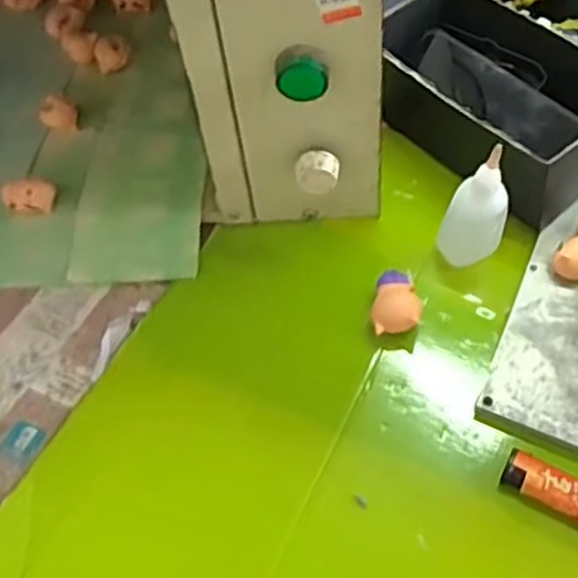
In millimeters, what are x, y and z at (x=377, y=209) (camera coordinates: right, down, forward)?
(60, -54, 494)

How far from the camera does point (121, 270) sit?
49.7 centimetres

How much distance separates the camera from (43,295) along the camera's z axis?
500 millimetres

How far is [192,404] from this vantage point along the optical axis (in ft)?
1.464

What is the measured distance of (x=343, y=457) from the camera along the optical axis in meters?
0.427

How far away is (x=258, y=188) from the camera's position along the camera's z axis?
1.536ft

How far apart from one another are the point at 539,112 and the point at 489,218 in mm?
111

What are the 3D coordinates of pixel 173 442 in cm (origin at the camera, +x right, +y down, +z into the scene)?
(-5.7, 7.9, 43.8)

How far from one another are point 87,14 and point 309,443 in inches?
15.39

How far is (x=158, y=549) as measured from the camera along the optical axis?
1.358 ft

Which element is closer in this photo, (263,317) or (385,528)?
(385,528)

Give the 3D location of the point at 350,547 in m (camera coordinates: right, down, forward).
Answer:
(0.035, 0.128, 0.404)

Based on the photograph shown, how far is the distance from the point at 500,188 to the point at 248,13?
17.5cm

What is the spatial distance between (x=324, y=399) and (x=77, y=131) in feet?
0.867

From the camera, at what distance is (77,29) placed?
59.4cm

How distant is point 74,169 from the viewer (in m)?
0.533

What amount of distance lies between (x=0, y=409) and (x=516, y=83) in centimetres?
38.2

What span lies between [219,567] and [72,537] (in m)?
0.075

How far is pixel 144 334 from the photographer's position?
0.477 m
